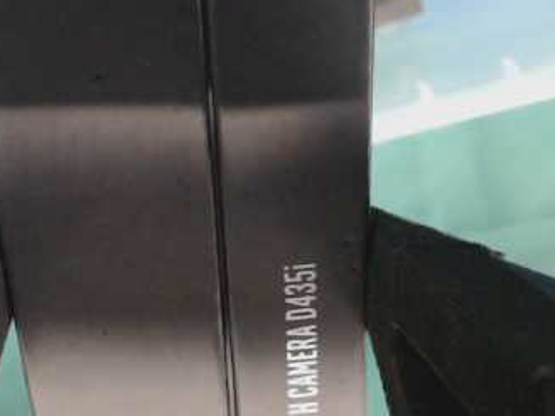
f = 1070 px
Along the viewing axis, the surface at <493, 93> lies beyond the surface at <177, 240> by 20.4 centimeters.
Seen from the camera, the surface at <437, 245> lies at a depth of 14.2 centimeters.
Looking through the camera, the surface at <375, 332> is about 16.3 centimeters away.
Comparing the surface at <468, 405> with the surface at <206, 261>, the nearer to the camera is the surface at <468, 405>.
The surface at <123, 130> sits 14.4 centimeters from the camera.
